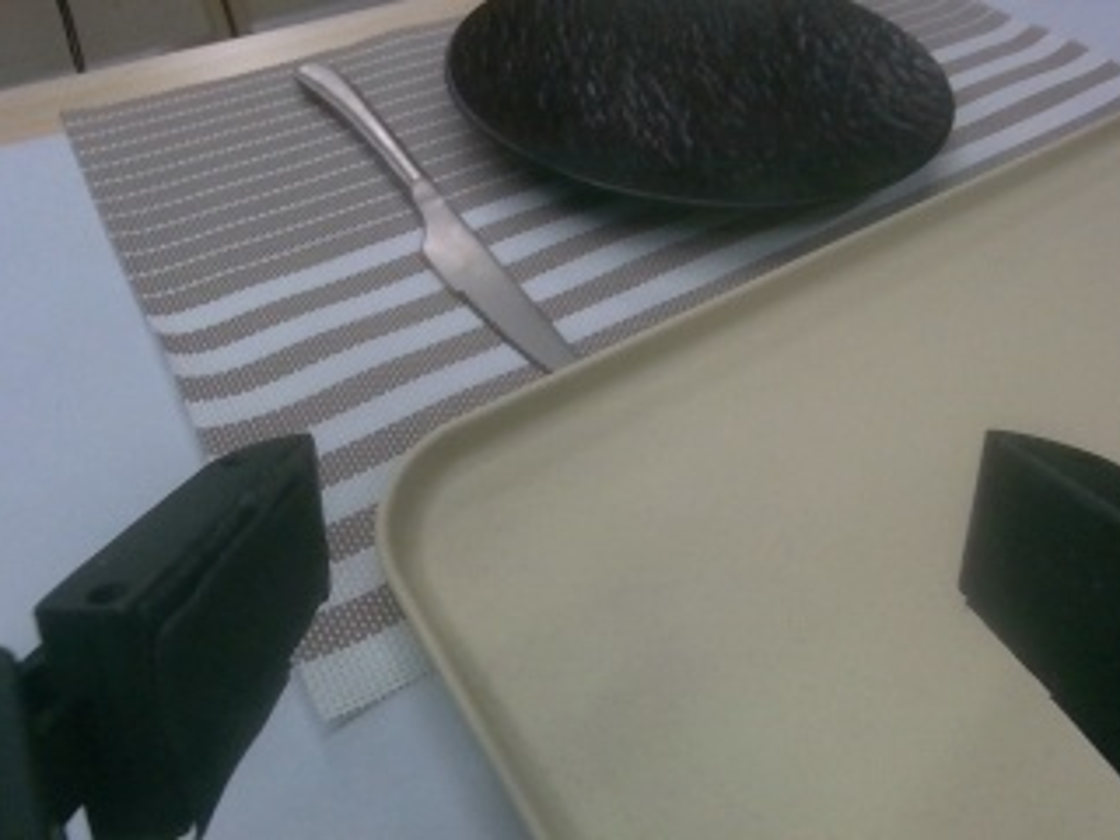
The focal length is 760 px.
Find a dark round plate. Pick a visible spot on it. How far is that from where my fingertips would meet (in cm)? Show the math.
Where the fingertips would meet: at (635, 470), depth ≈ 11.4 cm
Dark round plate: at (722, 103), depth ≈ 32.0 cm
Forward = object depth − fingertip depth = 32.0 − 11.4 = 20.6 cm
Right of the fingertips ≈ 5.4 cm
Down from the fingertips ≈ -14.1 cm
Straight-line distance = √(forward² + right² + down²) = √(20.6² + 5.4² + (-14.1)²) = 25.5 cm
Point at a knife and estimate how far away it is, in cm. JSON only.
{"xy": [481, 285], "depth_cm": 25.7}
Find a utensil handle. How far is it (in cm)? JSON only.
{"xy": [320, 78], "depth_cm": 33.2}
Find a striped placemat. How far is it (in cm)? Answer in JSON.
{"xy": [320, 341], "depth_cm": 23.9}
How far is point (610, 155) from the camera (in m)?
0.289
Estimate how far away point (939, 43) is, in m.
0.380
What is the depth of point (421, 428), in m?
0.219
